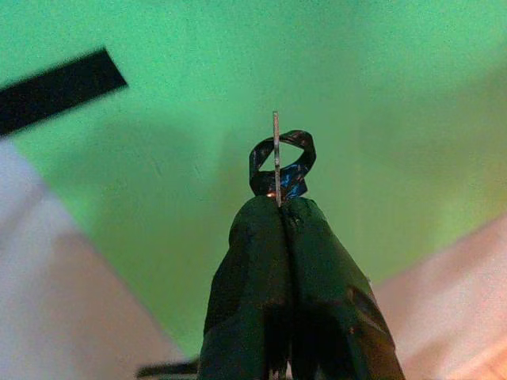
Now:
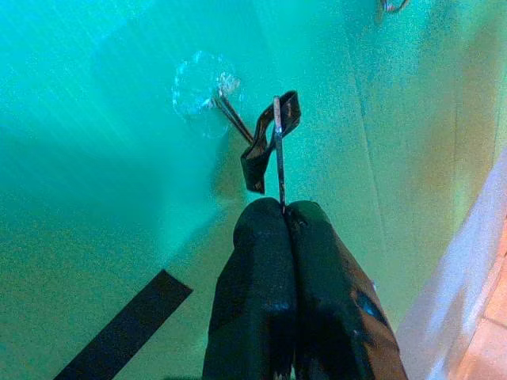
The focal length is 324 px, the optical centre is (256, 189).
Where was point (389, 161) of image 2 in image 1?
[376, 99]
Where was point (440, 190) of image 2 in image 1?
[448, 179]
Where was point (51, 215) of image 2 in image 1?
out of view
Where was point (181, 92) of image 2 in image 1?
out of view
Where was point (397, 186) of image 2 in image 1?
[383, 135]
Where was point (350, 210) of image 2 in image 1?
[314, 125]
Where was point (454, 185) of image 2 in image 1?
[471, 185]
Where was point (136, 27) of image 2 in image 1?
out of view
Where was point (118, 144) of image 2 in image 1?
out of view
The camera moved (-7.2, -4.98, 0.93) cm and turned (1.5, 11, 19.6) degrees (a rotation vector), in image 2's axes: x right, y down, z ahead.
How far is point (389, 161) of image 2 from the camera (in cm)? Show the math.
Match in image 1: (376, 99)
Lens distortion: small
Without the rotation = (376, 99) rotated by (-1.5, -11, -19.6) degrees = (276, 88)
Shift in x = 276 − 389 = -113 px
Pixels from centre = 276 − 256 = 20 px
Depth = (focal length × move right − pixels from centre × move ahead) ÷ shift = (324 × (-7.2) − 20 × 0.93) ÷ (-113) = (-2332.8 − 18.6) ÷ (-113) = -2351.4 ÷ (-113) = 20.8 cm
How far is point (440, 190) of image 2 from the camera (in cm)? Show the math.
Match in image 1: (448, 179)
Lens distortion: small
Without the rotation = (448, 179) rotated by (-1.5, -11, -19.6) degrees = (361, 140)
Shift in x = 361 − 440 = -79 px
Pixels from centre = 361 − 256 = 105 px
Depth = (focal length × move right − pixels from centre × move ahead) ÷ shift = (324 × (-7.2) − 105 × 0.93) ÷ (-79) = (-2332.8 − 97.65) ÷ (-79) = -2430.45 ÷ (-79) = 30.8 cm
